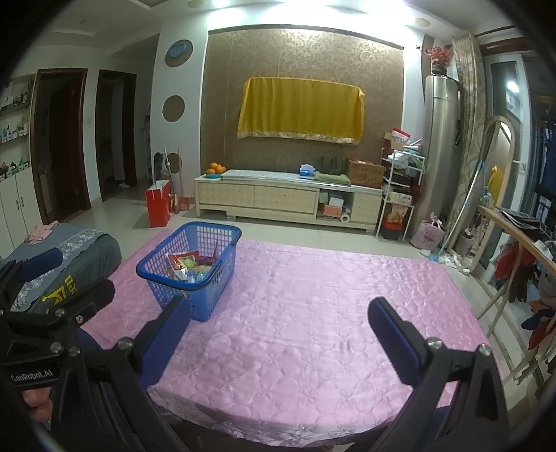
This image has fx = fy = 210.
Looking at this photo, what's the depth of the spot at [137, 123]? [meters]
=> ~2.62 m
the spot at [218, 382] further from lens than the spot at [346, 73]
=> no
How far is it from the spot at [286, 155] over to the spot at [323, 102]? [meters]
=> ~0.65 m
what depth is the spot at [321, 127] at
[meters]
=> ~1.78 m
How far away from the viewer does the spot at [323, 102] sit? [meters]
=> ~1.67 m
